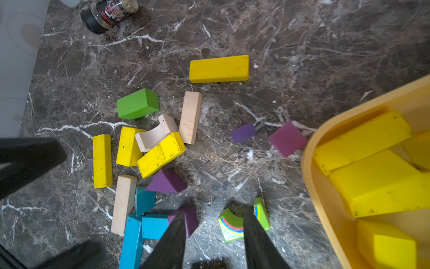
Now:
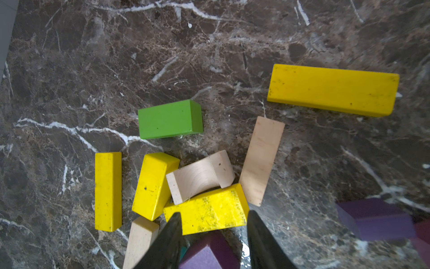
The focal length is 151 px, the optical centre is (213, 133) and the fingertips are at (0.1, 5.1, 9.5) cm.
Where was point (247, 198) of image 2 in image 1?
[183, 140]
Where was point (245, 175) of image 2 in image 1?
[181, 127]
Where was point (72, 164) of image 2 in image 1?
[77, 152]
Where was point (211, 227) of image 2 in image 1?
[163, 160]
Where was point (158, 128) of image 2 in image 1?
[128, 108]
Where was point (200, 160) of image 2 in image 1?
[157, 126]
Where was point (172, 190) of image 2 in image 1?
[138, 143]
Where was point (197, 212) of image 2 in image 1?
[155, 154]
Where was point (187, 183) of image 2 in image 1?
[149, 140]
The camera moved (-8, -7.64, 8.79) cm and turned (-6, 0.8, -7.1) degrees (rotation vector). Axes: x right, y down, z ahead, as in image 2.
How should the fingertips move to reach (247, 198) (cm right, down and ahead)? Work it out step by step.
Same point in image 1: (183, 140)
Lens distortion: small
Corrected for the turn = (183, 140) rotated by (6, -0.8, 7.1) degrees = (181, 120)
Shift in y = 120 - 198 = -78 px
Pixels from centre = 120 - 133 = -13 px
Depth = (focal length * move down - pixels from centre * move ahead) / shift = (151 * (-7.64) - (-13) * 8.79) / (-78) = (-1153.64 - (-114.27)) / (-78) = -1039.37 / (-78) = 13.3 cm
Right of the camera ≈ 2.9 cm
Down from the camera ≈ 5.3 cm
From the fingertips = (right, down, depth) - fingertips = (2.9, 5.3, 13.3) - (0.1, 5.1, 9.5) = (2.8, 0.2, 3.8) cm
Between the fingers? no
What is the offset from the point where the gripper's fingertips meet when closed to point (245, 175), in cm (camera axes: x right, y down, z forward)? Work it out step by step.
Same point in image 1: (181, 127)
Lens distortion: small
Corrected for the turn = (181, 127) rotated by (6, -0.8, 7.1) degrees = (180, 107)
Shift in y = 107 - 175 = -68 px
Pixels from centre = 107 - 133 = -26 px
Depth = (focal length * move down - pixels from centre * move ahead) / shift = (151 * (-7.64) - (-26) * 8.79) / (-68) = (-1153.64 - (-228.54)) / (-68) = -925.1 / (-68) = 13.6 cm
Right of the camera ≈ 2.9 cm
Down from the camera ≈ 3.5 cm
From the fingertips = (right, down, depth) - fingertips = (2.9, 3.5, 13.6) - (0.1, 5.1, 9.5) = (2.8, -1.6, 4.1) cm
Between the fingers? no
